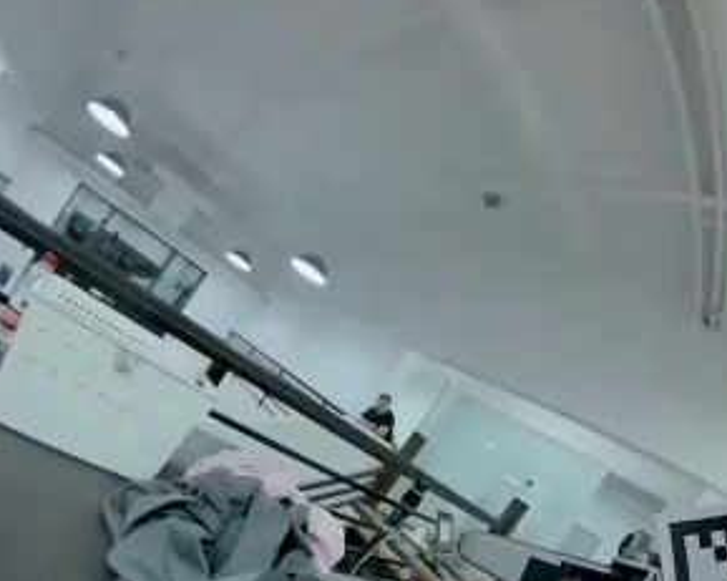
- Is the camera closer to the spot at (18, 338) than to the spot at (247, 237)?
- Yes.
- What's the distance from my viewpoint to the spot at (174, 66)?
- ~3.92m.
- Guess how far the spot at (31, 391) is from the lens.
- ~0.40m.
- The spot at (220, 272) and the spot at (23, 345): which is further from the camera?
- The spot at (220, 272).
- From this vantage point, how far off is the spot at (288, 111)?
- ~4.09m.
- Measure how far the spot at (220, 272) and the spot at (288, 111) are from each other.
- ~3.25m.
